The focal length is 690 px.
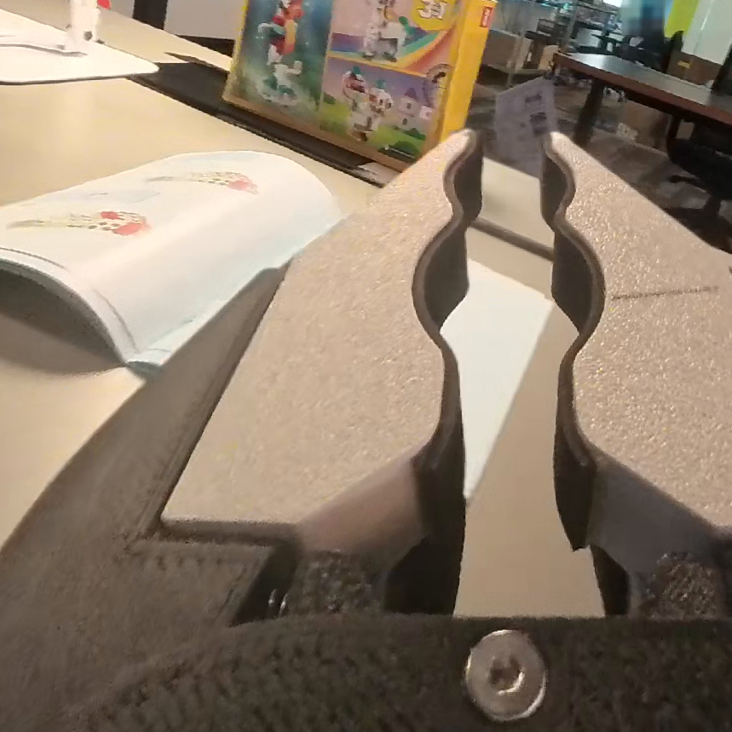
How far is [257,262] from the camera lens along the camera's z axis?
33.2cm

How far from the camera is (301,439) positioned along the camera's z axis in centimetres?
7.9

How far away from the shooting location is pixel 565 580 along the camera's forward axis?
0.21m

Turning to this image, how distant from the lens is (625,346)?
0.08m

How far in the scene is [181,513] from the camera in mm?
76

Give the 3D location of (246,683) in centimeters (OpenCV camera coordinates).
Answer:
(-0.7, 2.1, 6.0)

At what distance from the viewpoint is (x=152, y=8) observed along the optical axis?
6.065 feet

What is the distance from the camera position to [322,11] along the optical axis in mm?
489

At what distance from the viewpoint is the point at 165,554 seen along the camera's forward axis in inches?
2.88

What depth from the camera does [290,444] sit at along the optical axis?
7.9 cm

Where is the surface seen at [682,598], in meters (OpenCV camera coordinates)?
(0.027, 0.019, 0.060)
